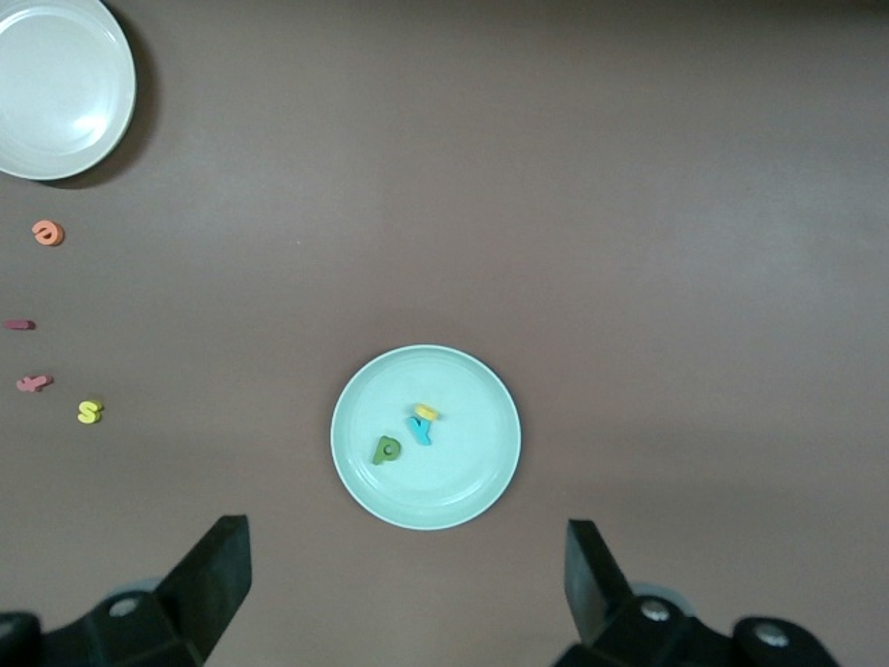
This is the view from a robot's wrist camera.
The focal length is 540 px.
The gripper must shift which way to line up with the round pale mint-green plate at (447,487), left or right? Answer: The round pale mint-green plate at (447,487)? right.
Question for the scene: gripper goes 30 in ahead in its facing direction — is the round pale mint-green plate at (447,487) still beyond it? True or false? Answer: False.
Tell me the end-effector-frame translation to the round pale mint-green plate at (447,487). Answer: The gripper should go 0.6 in to the right, 6.0 in down and 16.0 in forward.
